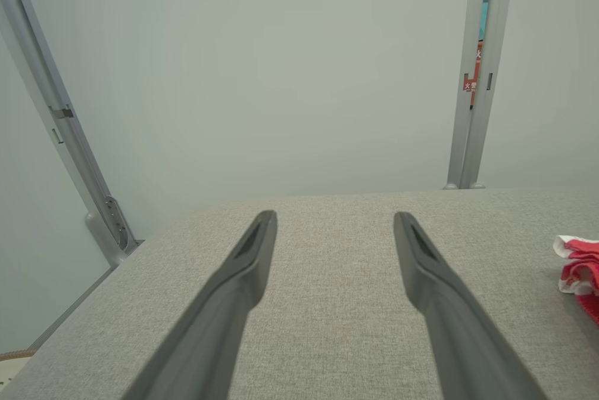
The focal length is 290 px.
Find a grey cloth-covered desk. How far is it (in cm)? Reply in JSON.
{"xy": [329, 357], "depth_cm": 21.9}
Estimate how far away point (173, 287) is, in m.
0.309
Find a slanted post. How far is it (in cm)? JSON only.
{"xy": [61, 119], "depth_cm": 71.4}
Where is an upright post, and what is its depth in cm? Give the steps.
Position in the image: (475, 119)
Edges: (457, 92), (493, 96)
Size in pixels = √((493 − 457)² + (96 − 92)²) = 36 px
Real size ≈ 8.0 cm
Distance from the camera = focal length × real size ÷ size in pixels = 290 × 8.0 ÷ 36 = 64.4 cm
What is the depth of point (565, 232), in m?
0.315
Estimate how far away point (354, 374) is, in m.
0.206
